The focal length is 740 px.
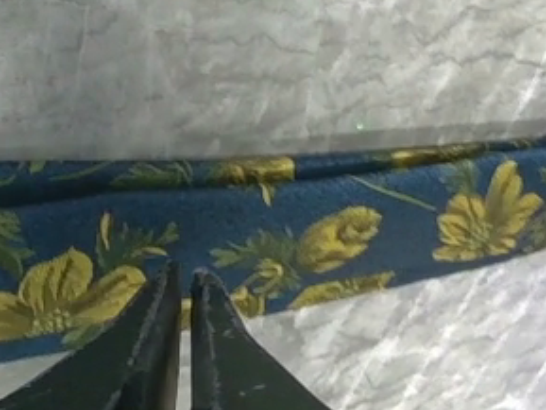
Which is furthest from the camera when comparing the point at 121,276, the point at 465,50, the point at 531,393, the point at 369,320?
the point at 531,393

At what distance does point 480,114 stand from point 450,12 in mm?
37

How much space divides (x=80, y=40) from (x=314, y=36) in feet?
0.196

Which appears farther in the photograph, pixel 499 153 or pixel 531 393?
pixel 531 393

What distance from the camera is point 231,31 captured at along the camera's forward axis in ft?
0.560

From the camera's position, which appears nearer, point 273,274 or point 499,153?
point 273,274

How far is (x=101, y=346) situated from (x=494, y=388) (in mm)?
236

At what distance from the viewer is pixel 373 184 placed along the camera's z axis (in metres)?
0.204

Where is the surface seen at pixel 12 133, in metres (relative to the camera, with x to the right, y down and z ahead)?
(-0.055, -0.015, 0.152)

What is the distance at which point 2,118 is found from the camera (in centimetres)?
15.0

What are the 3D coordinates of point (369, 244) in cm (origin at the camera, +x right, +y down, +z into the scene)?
(2.7, 1.1, 21.2)

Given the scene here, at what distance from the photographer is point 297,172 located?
193 millimetres

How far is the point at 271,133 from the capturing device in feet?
0.619

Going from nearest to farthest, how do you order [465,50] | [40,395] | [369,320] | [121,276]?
[40,395]
[121,276]
[465,50]
[369,320]

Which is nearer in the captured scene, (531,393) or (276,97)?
(276,97)

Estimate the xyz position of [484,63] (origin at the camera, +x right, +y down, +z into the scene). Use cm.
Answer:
(6.1, -4.1, 22.0)

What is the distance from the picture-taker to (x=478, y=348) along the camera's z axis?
0.926 ft

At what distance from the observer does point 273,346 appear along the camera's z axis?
223mm

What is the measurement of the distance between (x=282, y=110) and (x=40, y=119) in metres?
0.062

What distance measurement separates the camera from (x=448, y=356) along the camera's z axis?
0.274 metres

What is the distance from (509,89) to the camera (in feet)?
0.755

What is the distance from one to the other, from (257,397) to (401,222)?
138mm

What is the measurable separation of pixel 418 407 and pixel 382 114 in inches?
4.92
